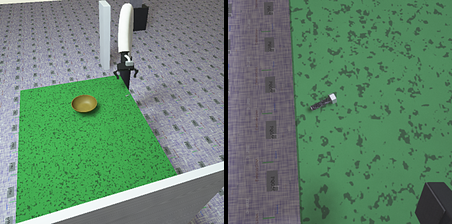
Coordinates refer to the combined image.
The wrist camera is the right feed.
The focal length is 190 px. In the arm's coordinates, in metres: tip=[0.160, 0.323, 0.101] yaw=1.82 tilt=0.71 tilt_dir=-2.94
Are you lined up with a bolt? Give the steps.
Bolt: pixel (324, 102)
Going straight down, the gripper lands at: (313, 180)
Error right in the image ≈ 0.011 m
Error up in the image ≈ 0.072 m
Image right, in the arm's axes = (cos(yaw), sin(yaw)) = (cos(1.82), sin(1.82)) = (-0.247, 0.969)
Image up, in the arm's axes = (-sin(yaw), cos(yaw)) = (-0.969, -0.247)
Move = error right × image right + error up × image up = 0.011 × (-0.247, 0.969) + 0.072 × (-0.969, -0.247) = (-0.072, -0.007) m
Target = tip + move = (0.160, 0.323) + (-0.072, -0.007) = (0.088, 0.316) m
Length of the move = √((-0.072)² + (-0.007)²) = 0.072 m
Lined up (within 0.02 m)? 0.072 ≥ 0.02, so no
